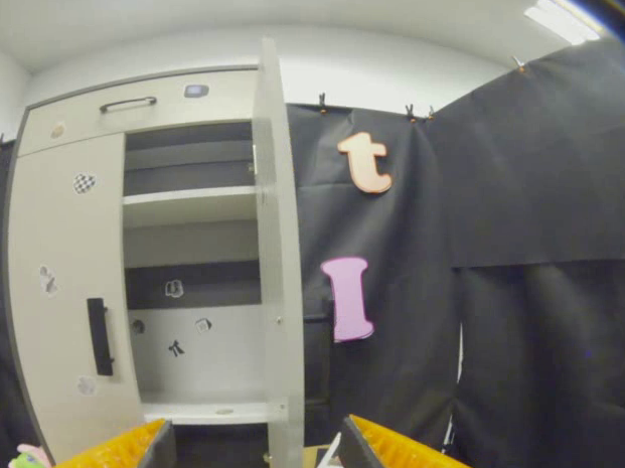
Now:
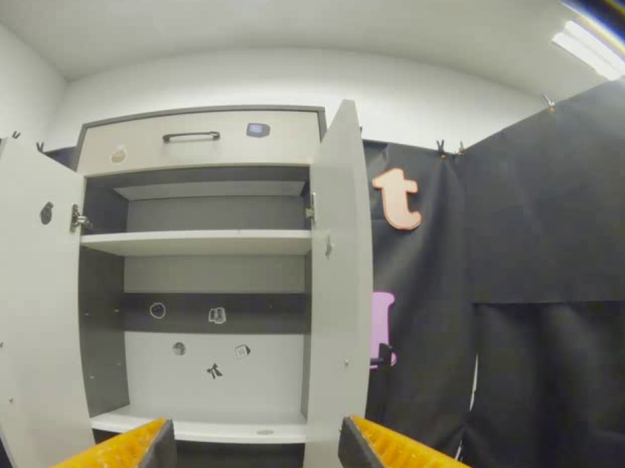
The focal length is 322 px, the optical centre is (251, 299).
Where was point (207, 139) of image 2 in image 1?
[144, 104]
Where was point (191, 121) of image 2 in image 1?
[130, 90]
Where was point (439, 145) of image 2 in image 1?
[408, 109]
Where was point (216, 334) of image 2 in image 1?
[175, 309]
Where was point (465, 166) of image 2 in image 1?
[436, 129]
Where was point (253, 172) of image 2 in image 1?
[192, 133]
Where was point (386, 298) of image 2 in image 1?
[358, 264]
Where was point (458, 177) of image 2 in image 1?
[429, 140]
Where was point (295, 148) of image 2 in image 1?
[233, 105]
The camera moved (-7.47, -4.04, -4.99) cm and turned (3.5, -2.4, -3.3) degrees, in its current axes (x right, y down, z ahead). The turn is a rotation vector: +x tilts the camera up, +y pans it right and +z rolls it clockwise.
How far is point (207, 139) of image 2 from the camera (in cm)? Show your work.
Match in image 1: (144, 104)
Lens distortion: too large to triangulate
Depth by eye ≈ 57.4 cm
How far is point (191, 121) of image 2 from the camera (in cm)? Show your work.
Match in image 1: (130, 90)
Lens distortion: too large to triangulate
Depth by eye ≈ 57.6 cm
